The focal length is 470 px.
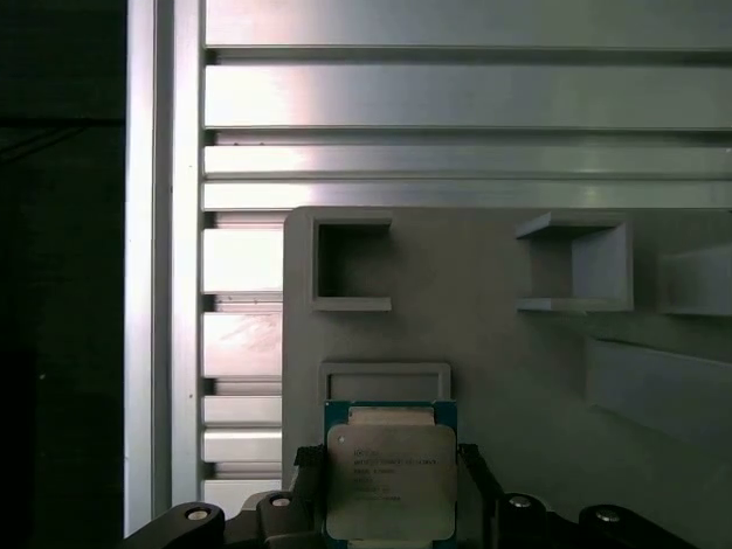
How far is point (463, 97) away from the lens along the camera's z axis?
227 millimetres

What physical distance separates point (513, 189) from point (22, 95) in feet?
4.12

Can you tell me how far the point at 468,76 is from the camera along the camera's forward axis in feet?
0.74

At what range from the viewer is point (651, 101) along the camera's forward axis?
228 millimetres

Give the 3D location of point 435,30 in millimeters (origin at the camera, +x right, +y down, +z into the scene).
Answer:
(34, -119, 227)

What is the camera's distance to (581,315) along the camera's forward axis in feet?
0.71

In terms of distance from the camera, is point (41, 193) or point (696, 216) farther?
point (41, 193)

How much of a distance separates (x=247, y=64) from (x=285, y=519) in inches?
8.08

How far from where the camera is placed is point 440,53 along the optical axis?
229mm

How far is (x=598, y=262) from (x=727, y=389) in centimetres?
7.1

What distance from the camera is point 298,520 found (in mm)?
104

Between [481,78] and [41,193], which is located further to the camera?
[41,193]

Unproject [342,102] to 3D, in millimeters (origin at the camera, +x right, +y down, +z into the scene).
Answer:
(-12, -83, 225)

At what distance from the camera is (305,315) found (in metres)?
0.21

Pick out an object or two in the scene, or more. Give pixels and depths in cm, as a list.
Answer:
- grey fixture plate (516, 383): 21.5 cm
- cpu (389, 480): 14.8 cm

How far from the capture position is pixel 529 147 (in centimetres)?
22.7

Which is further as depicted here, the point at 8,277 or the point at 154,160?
the point at 8,277

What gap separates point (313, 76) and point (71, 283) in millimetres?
1037
